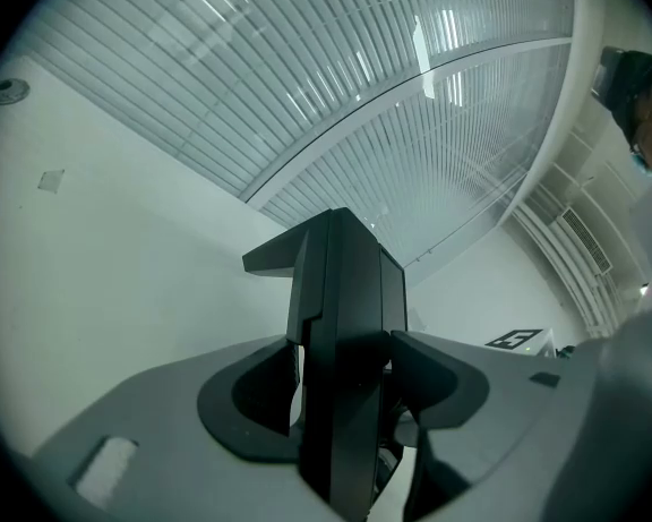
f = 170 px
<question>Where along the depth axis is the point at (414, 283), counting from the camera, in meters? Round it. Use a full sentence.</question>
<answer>Looking through the camera, the point at (414, 283) is about 1.84 meters away.</answer>
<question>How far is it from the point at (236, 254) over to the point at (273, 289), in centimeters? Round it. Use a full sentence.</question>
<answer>Measured point to point, the point at (236, 254) and the point at (273, 289) are 8 centimeters apart.</answer>
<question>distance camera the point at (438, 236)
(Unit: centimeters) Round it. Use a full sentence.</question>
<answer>In this image, the depth of the point at (438, 236) is roughly 98 centimeters.</answer>
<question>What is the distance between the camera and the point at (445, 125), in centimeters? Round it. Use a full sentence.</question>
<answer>The point at (445, 125) lies at roughly 33 centimeters from the camera.</answer>
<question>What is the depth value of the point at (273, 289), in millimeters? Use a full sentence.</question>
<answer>From where the picture was taken, the point at (273, 289) is about 263 millimeters away.</answer>
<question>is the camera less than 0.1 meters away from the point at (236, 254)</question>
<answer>Nope.</answer>
